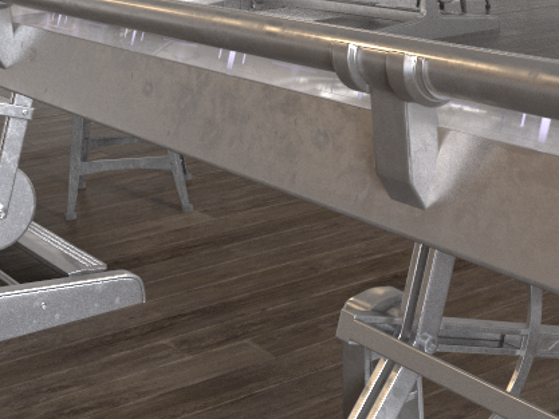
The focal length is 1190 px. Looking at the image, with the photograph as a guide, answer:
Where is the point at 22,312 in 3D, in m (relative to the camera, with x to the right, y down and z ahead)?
(-0.54, 0.21, 2.58)

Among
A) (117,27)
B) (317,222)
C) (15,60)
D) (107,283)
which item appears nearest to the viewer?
(117,27)

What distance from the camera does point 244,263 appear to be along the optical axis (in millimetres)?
2955

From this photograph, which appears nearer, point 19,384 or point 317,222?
point 19,384

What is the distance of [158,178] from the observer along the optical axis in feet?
12.3

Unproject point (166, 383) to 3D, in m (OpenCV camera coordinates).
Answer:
(-0.21, 0.33, 2.33)

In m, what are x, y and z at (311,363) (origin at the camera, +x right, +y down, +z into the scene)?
(0.06, 0.30, 2.38)

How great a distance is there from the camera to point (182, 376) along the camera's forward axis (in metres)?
2.35

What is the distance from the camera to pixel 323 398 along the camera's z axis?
223 cm

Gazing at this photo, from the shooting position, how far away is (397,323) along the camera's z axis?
107 centimetres

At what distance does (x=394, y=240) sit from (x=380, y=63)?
2.70 metres

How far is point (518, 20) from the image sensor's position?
668 cm

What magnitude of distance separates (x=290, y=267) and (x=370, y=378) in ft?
6.06

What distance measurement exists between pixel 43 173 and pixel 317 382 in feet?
6.08

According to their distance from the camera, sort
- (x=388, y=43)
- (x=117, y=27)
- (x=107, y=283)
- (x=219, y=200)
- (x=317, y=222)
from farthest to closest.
1. (x=219, y=200)
2. (x=317, y=222)
3. (x=107, y=283)
4. (x=117, y=27)
5. (x=388, y=43)

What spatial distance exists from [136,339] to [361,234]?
31.3 inches

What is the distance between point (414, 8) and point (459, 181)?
6.55m

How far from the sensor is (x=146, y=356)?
245 cm

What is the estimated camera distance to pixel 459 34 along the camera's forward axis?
247 inches

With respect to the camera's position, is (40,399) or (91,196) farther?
(91,196)

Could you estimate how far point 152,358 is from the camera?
2442mm

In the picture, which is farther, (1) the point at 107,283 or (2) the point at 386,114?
(1) the point at 107,283

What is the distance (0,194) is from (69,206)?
83 centimetres
